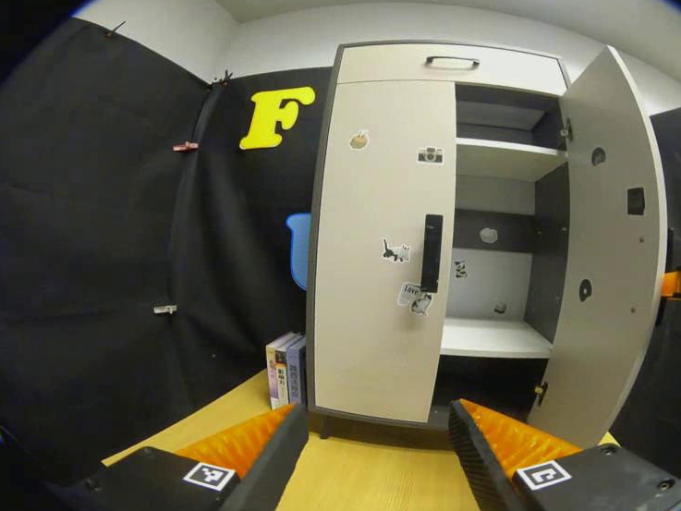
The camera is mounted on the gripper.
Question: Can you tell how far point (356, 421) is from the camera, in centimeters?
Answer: 70.7 centimeters

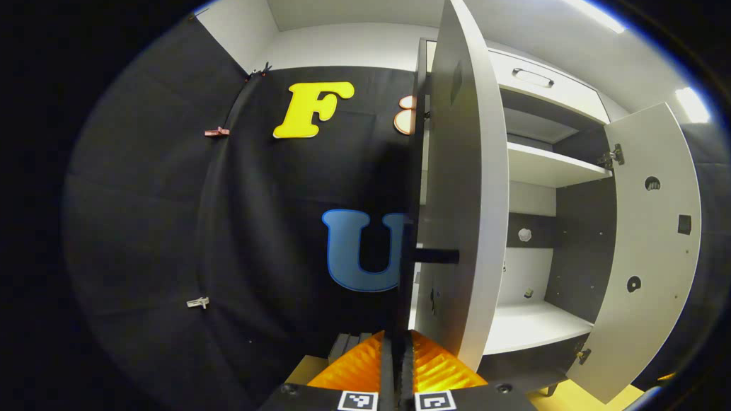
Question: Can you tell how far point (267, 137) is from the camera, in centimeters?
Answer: 53.4 centimeters

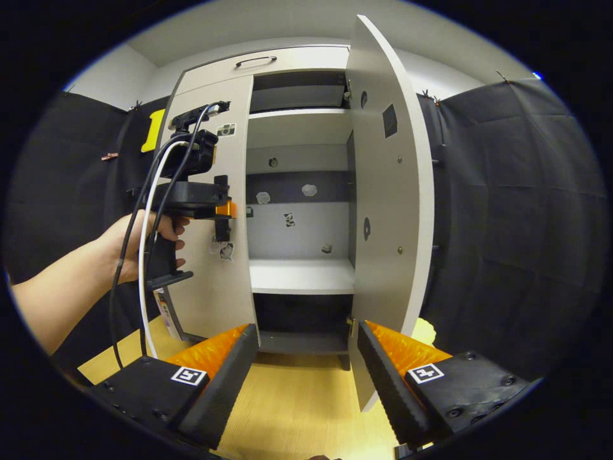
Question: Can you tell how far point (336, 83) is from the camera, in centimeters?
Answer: 42.9 centimeters

